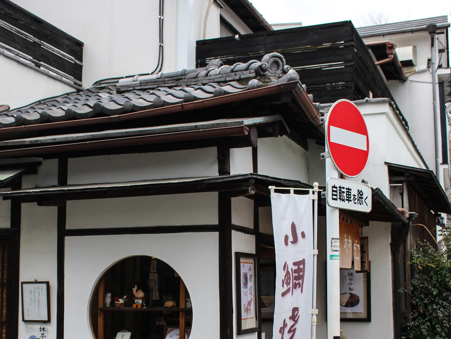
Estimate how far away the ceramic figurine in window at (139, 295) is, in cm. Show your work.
Opposite edges: (136, 285), (137, 307)
Actual size ≈ 32.8 cm
Size in the image = sqrt((137 - 136)^2 + (307 - 285)^2) = 22 px
Focal length ≈ 560 px
Depth = focal length * actual size / size in the image = 560 * 32.8 / 22 = 834.9 cm
